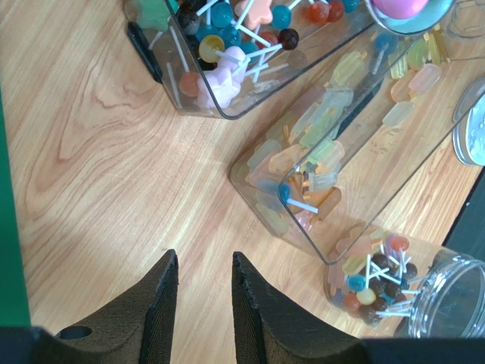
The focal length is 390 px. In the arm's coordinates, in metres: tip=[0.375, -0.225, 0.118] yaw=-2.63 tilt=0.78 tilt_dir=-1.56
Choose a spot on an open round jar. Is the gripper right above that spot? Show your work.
Open round jar: pixel (445, 302)
Going straight down, the gripper lands at: (133, 207)
Error right in the picture ≈ 0.212 m
Error up in the picture ≈ -0.074 m
Picture right, in the arm's axes = (cos(yaw), sin(yaw)) = (cos(-2.63), sin(-2.63)) = (-0.872, -0.490)
Picture up, in the arm's axes = (-sin(yaw), cos(yaw)) = (0.490, -0.872)
Move = error right × picture right + error up × picture up = 0.212 × (-0.872, -0.490) + (-0.074) × (0.490, -0.872) = (-0.221, -0.039) m
Target = tip + move = (0.375, -0.225) + (-0.221, -0.039) = (0.154, -0.264) m
Length of the move = √((-0.221)² + (-0.039)²) = 0.224 m
Lined up (within 0.02 m)? 0.224 ≥ 0.02, so no
